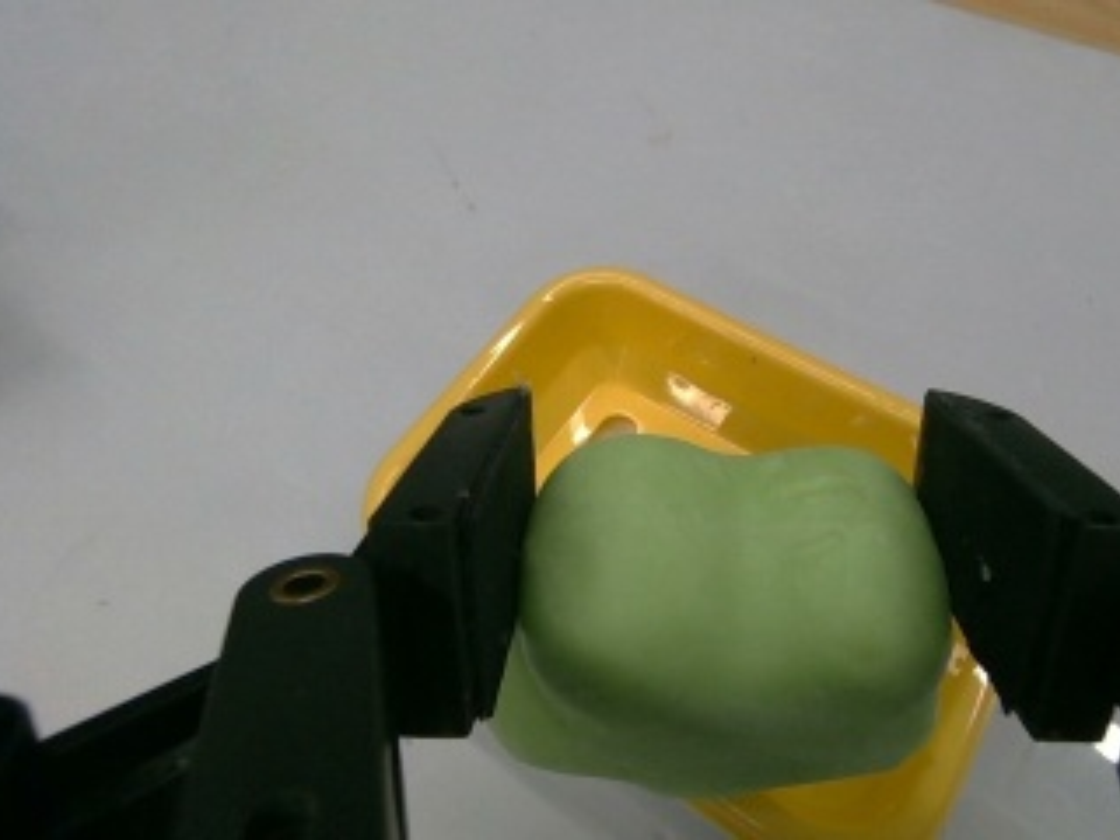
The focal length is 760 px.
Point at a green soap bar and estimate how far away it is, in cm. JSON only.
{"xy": [729, 645], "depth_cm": 8.4}
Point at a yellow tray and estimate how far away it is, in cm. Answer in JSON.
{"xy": [638, 362], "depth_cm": 20.1}
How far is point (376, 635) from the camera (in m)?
0.06
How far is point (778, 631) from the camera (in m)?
0.09
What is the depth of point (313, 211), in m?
0.26
